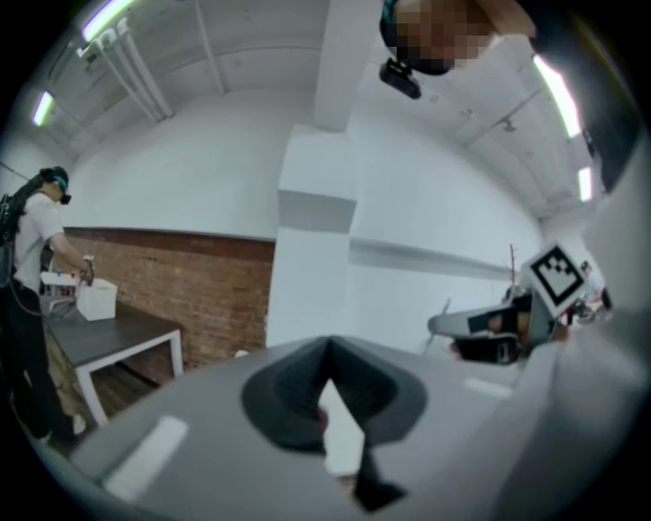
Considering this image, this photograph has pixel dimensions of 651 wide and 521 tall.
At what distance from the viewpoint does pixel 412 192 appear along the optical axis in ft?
3.455

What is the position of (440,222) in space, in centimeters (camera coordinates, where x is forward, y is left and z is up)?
(106.2, -92.8, 30.4)

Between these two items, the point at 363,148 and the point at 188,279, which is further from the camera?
the point at 363,148

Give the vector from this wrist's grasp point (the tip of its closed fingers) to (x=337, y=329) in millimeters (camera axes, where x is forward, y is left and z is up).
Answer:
(680, -49, -325)

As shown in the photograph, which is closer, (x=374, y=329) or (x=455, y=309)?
(x=374, y=329)

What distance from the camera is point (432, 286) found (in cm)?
114.5

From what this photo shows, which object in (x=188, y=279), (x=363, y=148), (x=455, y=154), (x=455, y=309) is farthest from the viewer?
(x=455, y=154)

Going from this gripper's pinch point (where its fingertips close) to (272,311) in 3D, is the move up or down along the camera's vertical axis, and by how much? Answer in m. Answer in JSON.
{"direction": "down", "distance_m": 0.221}

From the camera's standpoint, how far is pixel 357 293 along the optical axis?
1.029 meters

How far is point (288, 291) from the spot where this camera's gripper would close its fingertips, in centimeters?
71.3

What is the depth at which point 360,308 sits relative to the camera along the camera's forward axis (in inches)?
40.09

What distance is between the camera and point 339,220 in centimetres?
81.7

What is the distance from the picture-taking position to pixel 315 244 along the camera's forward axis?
838mm

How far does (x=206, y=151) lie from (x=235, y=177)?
43.0 cm

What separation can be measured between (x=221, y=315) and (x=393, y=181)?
155.1cm

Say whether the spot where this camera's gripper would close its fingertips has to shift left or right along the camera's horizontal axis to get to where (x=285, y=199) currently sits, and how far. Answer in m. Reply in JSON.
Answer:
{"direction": "left", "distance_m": 0.215}

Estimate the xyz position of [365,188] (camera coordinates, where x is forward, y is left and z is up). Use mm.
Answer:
(980, -266, 487)

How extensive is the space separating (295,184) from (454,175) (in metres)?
1.669

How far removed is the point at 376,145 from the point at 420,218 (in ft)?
2.348

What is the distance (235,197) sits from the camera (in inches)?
33.62

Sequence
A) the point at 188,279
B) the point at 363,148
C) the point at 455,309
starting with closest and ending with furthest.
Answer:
the point at 188,279 < the point at 363,148 < the point at 455,309

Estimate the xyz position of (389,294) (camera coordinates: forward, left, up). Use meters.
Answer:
(1.067, -0.457, -0.257)

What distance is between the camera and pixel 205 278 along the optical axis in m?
0.882

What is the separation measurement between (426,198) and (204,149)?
1823mm

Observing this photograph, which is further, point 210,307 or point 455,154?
point 455,154

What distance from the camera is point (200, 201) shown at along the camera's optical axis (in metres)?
0.810

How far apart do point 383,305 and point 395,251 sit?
416 mm
